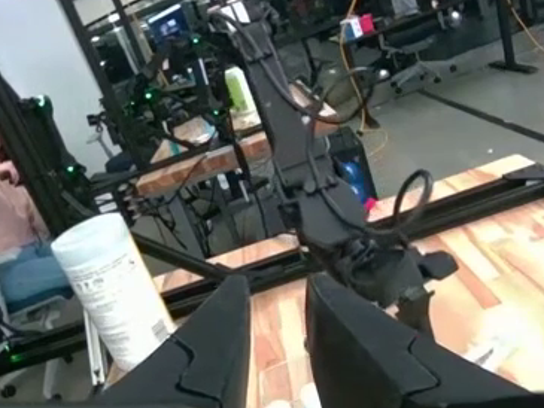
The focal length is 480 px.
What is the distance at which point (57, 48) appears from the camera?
344.3 cm

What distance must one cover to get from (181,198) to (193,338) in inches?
72.31

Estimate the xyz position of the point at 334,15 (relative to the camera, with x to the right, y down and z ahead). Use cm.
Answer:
(51.3, -156.2, 410.0)

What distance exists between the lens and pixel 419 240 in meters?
0.76

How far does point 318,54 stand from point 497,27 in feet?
5.73

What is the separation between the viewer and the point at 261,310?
0.73 meters

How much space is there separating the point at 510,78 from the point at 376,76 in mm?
1159

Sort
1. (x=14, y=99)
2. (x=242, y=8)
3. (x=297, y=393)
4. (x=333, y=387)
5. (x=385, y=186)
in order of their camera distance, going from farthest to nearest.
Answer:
(x=385, y=186) > (x=14, y=99) > (x=242, y=8) > (x=297, y=393) > (x=333, y=387)

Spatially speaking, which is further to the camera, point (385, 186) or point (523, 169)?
point (385, 186)

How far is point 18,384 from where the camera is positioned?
2.541ft

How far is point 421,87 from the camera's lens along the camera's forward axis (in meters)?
4.56

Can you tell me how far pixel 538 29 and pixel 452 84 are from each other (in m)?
1.18

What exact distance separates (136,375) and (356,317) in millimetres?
40

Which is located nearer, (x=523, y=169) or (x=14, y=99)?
(x=14, y=99)

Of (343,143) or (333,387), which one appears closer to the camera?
(333,387)

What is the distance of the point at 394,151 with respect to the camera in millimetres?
3390

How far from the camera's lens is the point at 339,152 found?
7.726 feet

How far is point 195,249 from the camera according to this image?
76.09 inches

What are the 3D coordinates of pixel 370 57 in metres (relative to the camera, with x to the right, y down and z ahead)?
(0.936, -1.406, 4.759)

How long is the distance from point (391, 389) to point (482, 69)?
4.85 m

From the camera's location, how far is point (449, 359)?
6.9 cm

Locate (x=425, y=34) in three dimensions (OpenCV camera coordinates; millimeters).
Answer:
(1373, -1519, 4488)

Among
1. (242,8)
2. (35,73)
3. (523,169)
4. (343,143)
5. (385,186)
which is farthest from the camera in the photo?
(35,73)
